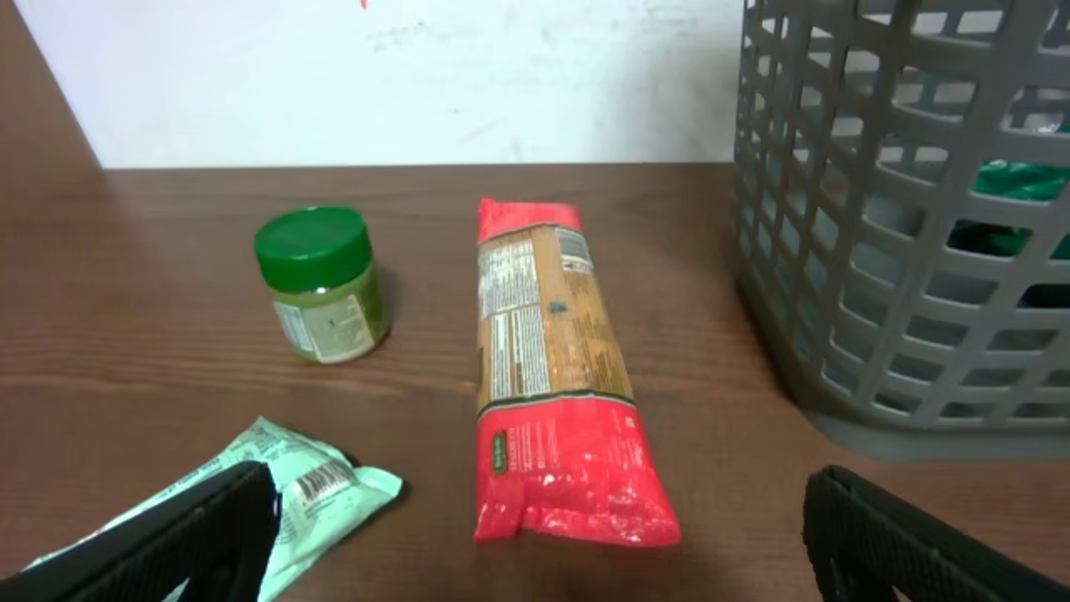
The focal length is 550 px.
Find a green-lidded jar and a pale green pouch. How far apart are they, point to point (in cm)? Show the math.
Green-lidded jar: pixel (313, 243), depth ~ 31.8 cm
Pale green pouch: pixel (331, 492), depth ~ 24.0 cm
Offset in the image plane ~ 12.6 cm
Depth offset = 31.8 - 24.0 = 7.8 cm
Total distance = sqrt(offset in the image plane**2 + depth offset**2) = sqrt(12.6**2 + 7.8**2) = 14.8 cm
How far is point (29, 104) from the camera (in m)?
0.552
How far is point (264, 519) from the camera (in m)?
0.094
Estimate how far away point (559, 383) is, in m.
0.290
